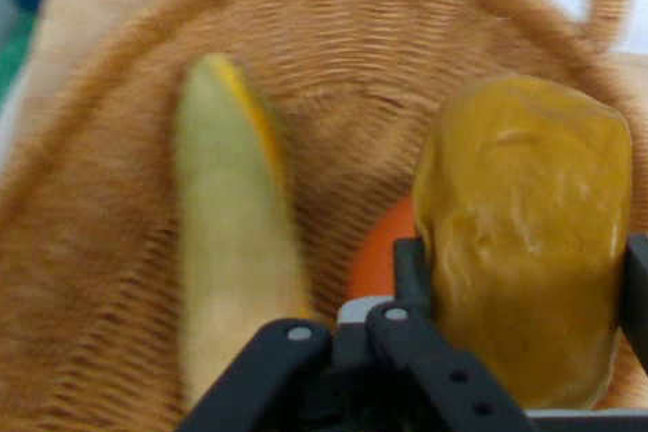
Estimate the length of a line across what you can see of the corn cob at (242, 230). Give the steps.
Actual span ~ 4.8 cm
Opposite edges: (180, 232), (296, 229)
Span in the image = sqrt((296 - 180)**2 + (232 - 229)**2) = 116 px
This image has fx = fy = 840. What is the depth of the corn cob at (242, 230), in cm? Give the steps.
Distance from the camera = focal length * actual span / span in the image = 840 * 4.8 / 116 = 34.8 cm
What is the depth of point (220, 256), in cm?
33.8
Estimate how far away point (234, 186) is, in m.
0.348
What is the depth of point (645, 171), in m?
0.354
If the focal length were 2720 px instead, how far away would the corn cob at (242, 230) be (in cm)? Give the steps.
Distance from the camera = focal length * actual span / span in the image = 2720 * 4.8 / 116 = 112.6 cm
